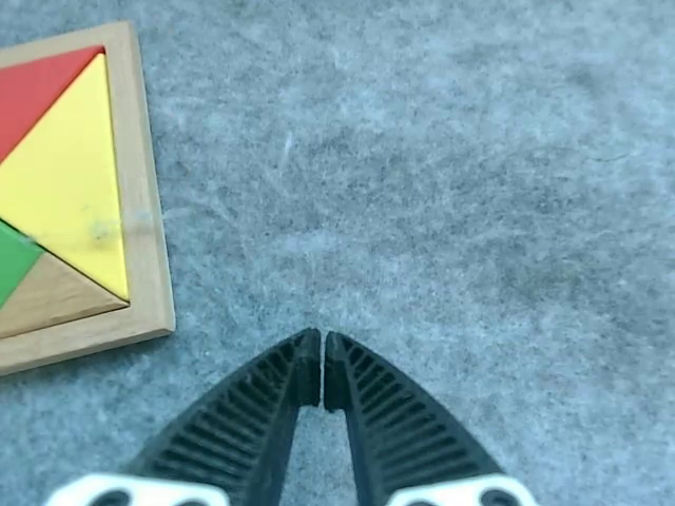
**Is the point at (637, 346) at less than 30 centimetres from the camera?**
yes

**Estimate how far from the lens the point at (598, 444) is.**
around 13.5 centimetres

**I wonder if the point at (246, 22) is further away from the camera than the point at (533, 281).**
yes

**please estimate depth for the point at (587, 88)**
around 16.6 centimetres

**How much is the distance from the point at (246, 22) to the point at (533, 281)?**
around 14.2 centimetres

